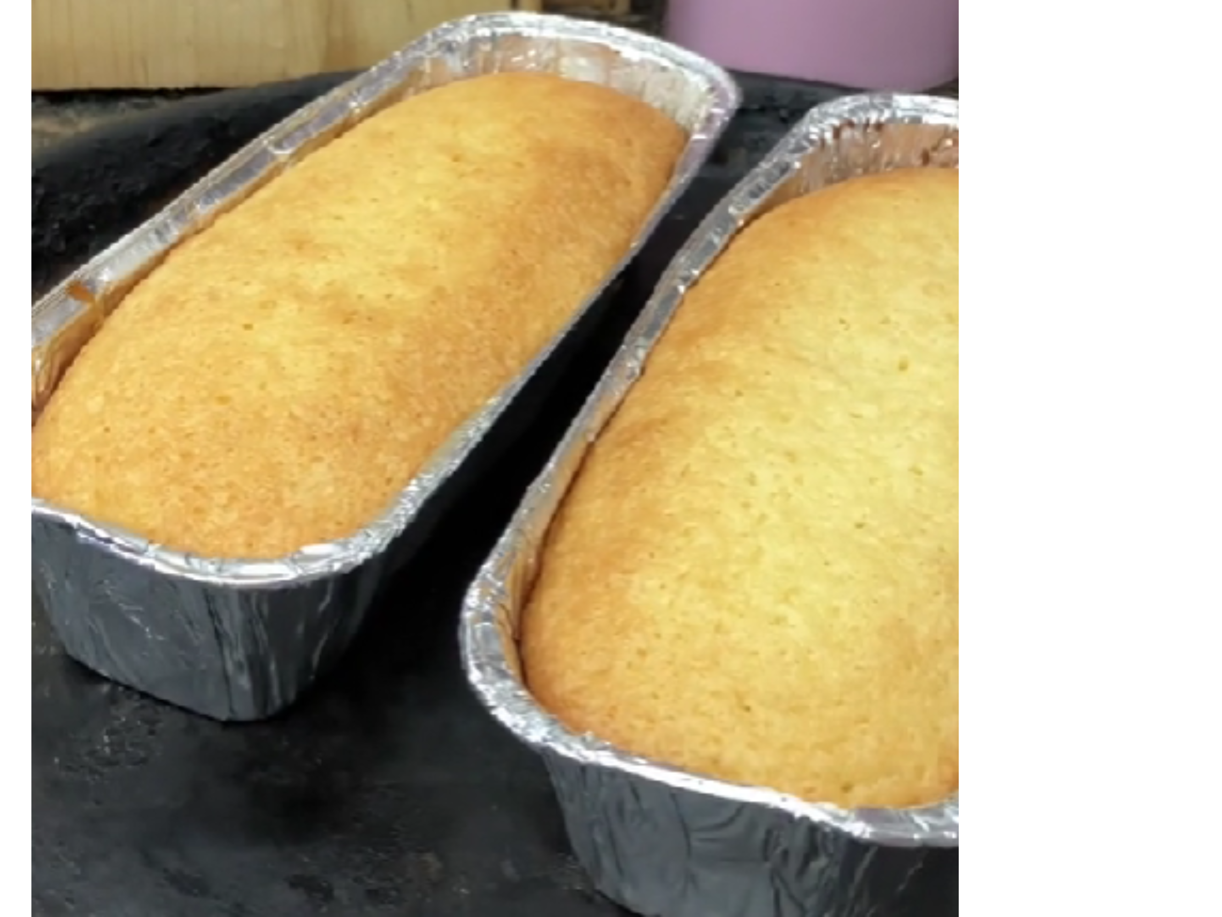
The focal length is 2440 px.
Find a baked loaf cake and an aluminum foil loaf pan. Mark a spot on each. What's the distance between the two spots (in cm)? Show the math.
Baked loaf cake: at (352, 315), depth ≈ 64.1 cm
Aluminum foil loaf pan: at (320, 584), depth ≈ 57.1 cm
Offset across the image ≈ 6.2 cm
Depth offset = 64.1 - 57.1 = 7.0 cm
Total distance = √(offset across the image² + depth offset²) = √(6.2² + 7.0²) = 9.4 cm
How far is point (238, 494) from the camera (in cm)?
58.8
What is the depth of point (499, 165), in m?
0.715
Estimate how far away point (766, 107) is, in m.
0.813
